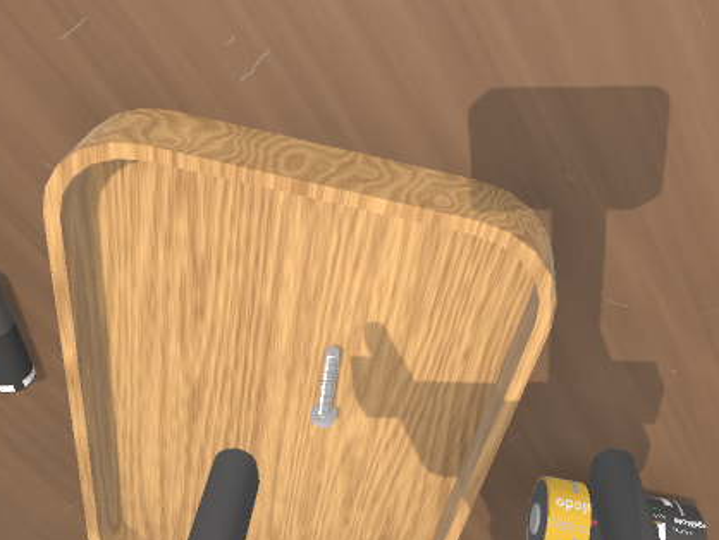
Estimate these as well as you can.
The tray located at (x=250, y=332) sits 259 mm from the camera.
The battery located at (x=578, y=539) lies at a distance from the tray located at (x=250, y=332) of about 142 mm.
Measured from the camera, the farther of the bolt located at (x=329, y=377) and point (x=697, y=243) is the bolt located at (x=329, y=377).
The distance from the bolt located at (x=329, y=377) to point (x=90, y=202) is 97 mm.
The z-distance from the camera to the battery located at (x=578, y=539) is 262 mm.
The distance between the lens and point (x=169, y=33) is 197 mm.
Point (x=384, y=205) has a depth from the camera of 195 mm.
